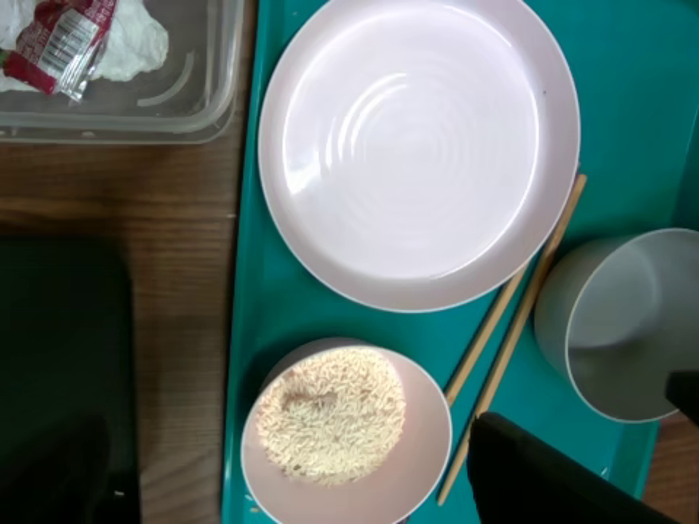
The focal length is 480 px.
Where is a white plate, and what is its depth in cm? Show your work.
Location: (421, 124)
Edge pixels: (259, 155), (577, 155)
Apparent size = 577 − 259 = 318 px
True size ≈ 18.5 cm
Depth = focal length × true size / apparent size = 480 × 18.5 / 318 = 27.9 cm
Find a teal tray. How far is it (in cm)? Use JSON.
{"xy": [660, 53], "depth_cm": 28.9}
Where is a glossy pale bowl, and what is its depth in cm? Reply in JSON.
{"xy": [379, 499], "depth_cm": 28.9}
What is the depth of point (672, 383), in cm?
23.4
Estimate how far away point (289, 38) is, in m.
0.255
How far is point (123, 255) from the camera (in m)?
0.271
